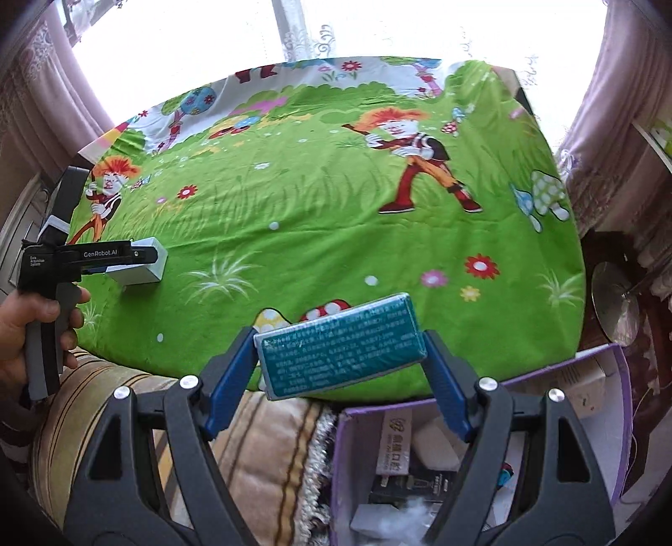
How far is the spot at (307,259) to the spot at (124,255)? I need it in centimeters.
roughly 18.5 cm
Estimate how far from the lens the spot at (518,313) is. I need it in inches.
The spot at (518,313) sits about 7.4 in away.
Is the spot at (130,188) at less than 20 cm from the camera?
No.
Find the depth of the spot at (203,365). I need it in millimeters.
200 mm from the camera.
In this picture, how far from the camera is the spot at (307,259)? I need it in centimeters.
24.5 cm, roughly.
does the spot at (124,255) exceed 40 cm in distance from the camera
No.
